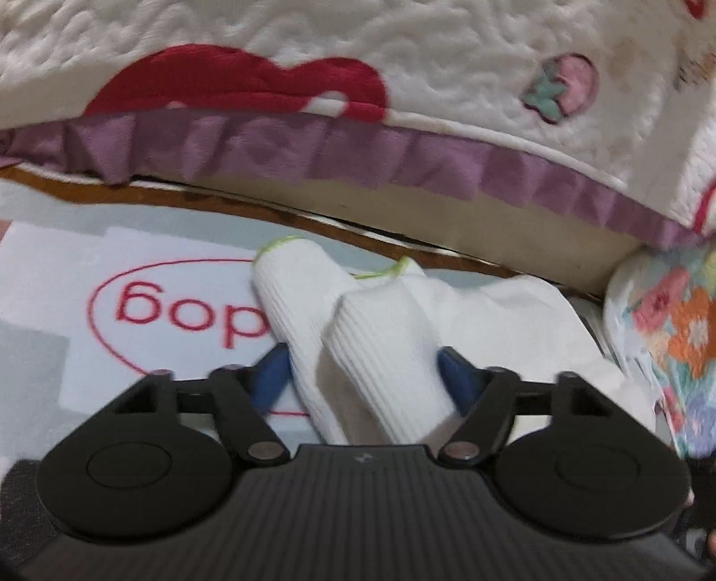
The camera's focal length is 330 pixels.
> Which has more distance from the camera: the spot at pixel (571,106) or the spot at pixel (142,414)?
spot at pixel (571,106)
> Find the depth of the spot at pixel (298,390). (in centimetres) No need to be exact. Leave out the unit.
15
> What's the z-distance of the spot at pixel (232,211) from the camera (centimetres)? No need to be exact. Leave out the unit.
22
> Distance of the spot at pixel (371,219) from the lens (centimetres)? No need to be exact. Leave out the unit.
27
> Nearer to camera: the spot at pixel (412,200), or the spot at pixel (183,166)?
spot at pixel (183,166)
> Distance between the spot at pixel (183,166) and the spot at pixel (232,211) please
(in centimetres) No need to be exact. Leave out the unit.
5
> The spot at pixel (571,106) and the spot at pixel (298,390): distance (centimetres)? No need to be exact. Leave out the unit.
29
